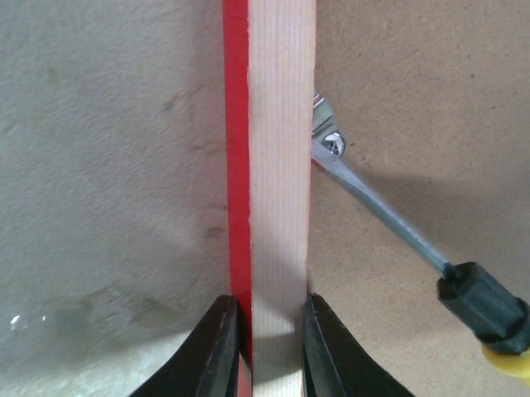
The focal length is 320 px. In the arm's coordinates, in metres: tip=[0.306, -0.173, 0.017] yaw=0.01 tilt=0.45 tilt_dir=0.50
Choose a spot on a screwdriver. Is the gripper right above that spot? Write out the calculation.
Screwdriver: at (495, 314)
Spot straight below the gripper: (270, 313)
Gap right in the picture: about 0.039 m
Gap up in the picture: about 0.013 m
Picture right, in the arm's axes = (cos(yaw), sin(yaw)) = (cos(0.01), sin(0.01)) = (1.000, 0.010)
Picture up, in the arm's axes = (-sin(yaw), cos(yaw)) = (-0.010, 1.000)
Move = gap right * picture right + gap up * picture up = 0.039 * (1.000, 0.010) + 0.013 * (-0.010, 1.000) = (0.039, 0.013) m
New position = tip + move = (0.306, -0.173) + (0.039, 0.013) = (0.345, -0.160) m
Distance to move = sqrt(0.039^2 + 0.013^2) = 0.041 m
Lined up (within 0.02 m)? 0.041 >= 0.02, so no
